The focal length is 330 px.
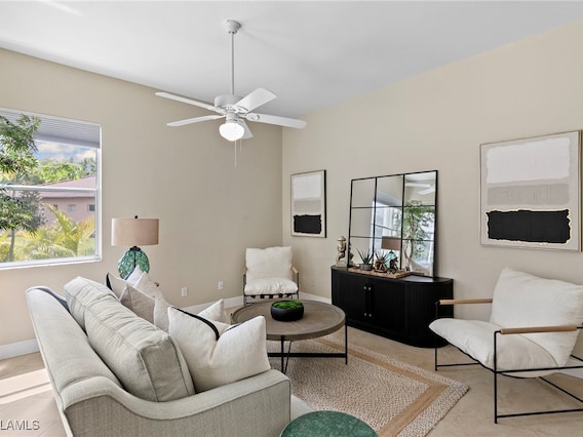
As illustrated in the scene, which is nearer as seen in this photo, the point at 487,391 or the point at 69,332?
the point at 69,332

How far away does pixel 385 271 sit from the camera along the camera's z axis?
3.76 metres

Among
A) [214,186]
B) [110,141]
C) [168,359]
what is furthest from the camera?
[214,186]

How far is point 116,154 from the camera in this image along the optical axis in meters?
3.83

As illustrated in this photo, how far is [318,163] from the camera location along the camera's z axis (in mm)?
4939

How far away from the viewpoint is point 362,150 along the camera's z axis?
4.36 meters

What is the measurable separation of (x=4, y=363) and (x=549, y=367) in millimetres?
4521

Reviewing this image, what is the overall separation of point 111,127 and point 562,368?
15.4 feet

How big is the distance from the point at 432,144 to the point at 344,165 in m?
1.26

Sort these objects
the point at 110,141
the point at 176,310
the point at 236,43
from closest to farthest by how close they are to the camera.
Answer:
the point at 176,310 → the point at 236,43 → the point at 110,141

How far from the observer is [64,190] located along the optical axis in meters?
3.53

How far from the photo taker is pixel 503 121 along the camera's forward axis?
3.12 meters

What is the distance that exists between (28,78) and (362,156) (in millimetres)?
3763

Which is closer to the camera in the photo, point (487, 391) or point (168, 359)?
point (168, 359)

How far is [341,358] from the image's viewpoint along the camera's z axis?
3.12 meters

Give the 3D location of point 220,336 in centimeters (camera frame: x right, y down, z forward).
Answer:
(-32, 54, 149)

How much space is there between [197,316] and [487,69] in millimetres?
3499

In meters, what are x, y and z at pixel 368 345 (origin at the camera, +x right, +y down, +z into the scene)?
(0.82, 1.34, 3.46)

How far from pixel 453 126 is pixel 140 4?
3.11 meters

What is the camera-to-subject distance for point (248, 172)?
5078 millimetres

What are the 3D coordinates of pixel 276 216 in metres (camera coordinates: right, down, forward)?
(-0.25, -0.03, 5.47)

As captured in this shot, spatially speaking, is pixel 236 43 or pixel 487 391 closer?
pixel 487 391

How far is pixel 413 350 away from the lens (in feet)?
10.8
